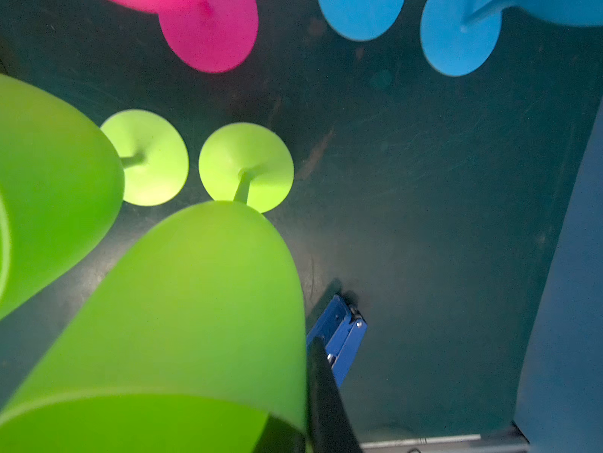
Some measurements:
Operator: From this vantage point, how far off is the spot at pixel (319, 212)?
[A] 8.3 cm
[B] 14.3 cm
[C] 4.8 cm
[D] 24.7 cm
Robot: D
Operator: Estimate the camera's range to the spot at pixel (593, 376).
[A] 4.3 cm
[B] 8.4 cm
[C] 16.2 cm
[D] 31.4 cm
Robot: D
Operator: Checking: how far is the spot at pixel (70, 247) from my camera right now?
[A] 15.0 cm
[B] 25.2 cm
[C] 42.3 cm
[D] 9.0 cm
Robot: D
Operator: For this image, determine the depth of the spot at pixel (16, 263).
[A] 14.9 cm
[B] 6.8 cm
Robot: B
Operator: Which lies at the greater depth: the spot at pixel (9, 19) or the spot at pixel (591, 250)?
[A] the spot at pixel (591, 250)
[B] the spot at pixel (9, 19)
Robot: A
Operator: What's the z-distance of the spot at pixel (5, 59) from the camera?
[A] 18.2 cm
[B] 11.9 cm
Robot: A
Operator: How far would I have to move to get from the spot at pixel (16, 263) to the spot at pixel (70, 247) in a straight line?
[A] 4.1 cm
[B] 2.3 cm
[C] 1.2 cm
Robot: B
